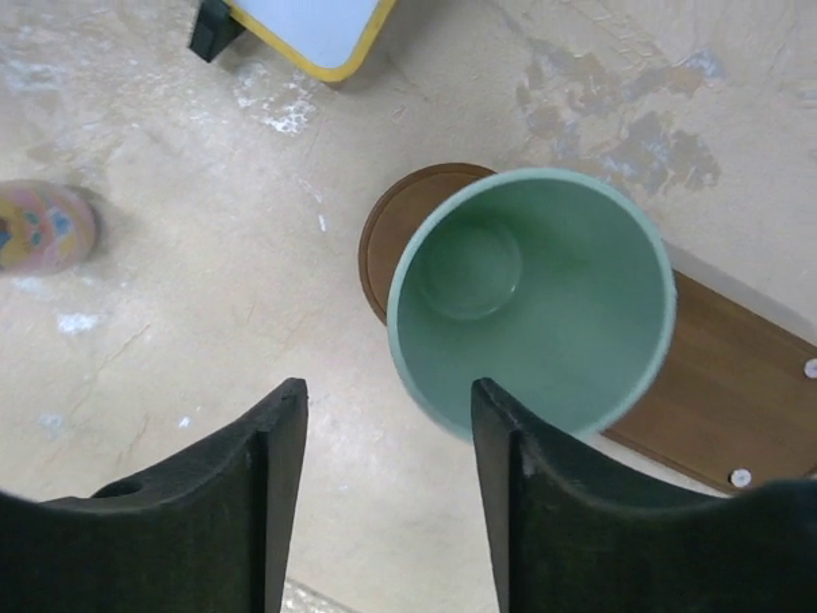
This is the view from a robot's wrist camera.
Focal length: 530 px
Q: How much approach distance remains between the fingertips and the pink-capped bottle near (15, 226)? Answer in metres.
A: 0.101 metres
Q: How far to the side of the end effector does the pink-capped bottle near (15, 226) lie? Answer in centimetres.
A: left by 16.6 centimetres
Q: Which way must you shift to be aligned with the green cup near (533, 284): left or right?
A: right
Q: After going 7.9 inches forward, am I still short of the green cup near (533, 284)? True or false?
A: false
